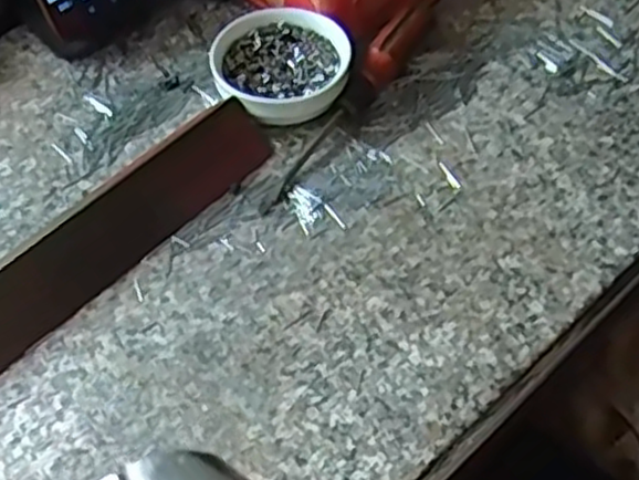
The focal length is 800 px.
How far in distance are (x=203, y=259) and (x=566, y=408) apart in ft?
2.034

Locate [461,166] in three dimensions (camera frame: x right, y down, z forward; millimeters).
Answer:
(71, -37, 406)

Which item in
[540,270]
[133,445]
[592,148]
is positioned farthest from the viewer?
[592,148]

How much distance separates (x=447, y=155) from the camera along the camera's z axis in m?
0.410

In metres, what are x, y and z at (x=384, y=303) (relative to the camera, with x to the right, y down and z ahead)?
(0.028, 0.028, 0.358)

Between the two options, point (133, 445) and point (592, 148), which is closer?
point (133, 445)

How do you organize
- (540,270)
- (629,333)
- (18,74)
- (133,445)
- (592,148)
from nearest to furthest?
(133,445) → (540,270) → (592,148) → (18,74) → (629,333)

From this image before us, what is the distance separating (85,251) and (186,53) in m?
0.152

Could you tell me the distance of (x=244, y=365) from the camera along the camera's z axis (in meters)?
0.340

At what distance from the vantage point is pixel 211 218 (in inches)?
15.25

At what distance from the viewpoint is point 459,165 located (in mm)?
406

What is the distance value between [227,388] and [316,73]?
0.176 meters

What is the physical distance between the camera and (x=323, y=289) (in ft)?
1.189

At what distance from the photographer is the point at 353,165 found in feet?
1.331

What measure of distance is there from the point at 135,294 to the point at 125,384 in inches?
1.77

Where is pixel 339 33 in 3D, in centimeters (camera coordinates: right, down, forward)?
(1.1, -11.0, 42.8)

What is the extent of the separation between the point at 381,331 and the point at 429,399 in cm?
3.6

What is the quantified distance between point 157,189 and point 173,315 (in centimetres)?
6.5

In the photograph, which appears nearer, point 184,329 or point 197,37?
point 184,329

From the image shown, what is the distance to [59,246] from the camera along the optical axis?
0.358m

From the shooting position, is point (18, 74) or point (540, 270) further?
point (18, 74)

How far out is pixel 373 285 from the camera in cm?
36.3

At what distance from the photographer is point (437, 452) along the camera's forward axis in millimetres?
317
